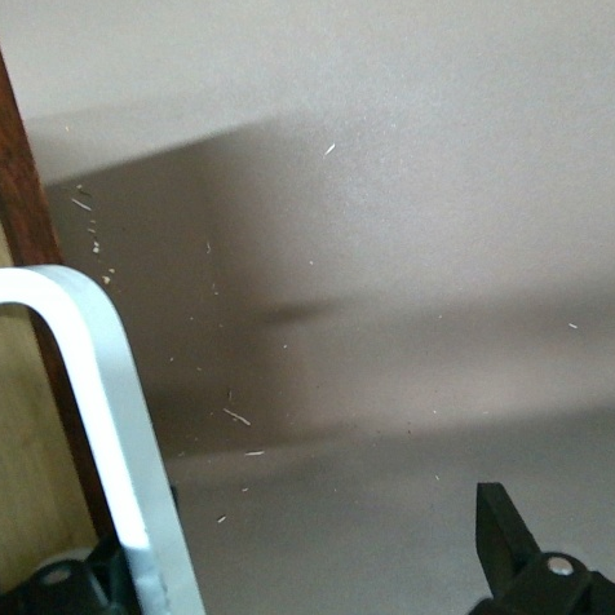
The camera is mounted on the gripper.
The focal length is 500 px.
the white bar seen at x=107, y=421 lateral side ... left
